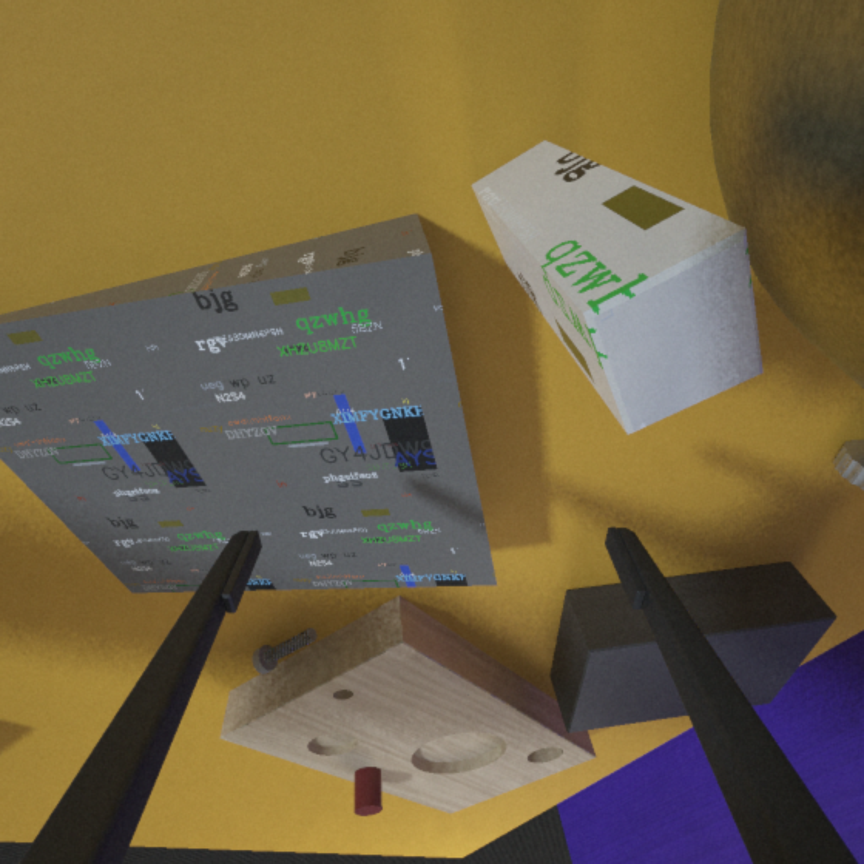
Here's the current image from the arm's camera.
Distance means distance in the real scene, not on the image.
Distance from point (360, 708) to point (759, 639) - 18 cm
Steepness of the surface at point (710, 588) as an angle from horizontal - 90 deg
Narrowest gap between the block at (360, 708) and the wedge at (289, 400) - 4 cm
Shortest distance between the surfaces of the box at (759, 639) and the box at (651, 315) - 16 cm
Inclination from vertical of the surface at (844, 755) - 0 deg
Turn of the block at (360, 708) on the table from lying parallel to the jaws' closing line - 54 deg
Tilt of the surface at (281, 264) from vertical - 0 deg
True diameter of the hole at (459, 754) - 5 cm
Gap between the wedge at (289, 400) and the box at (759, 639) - 7 cm
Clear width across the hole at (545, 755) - 2 cm
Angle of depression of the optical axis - 53 deg
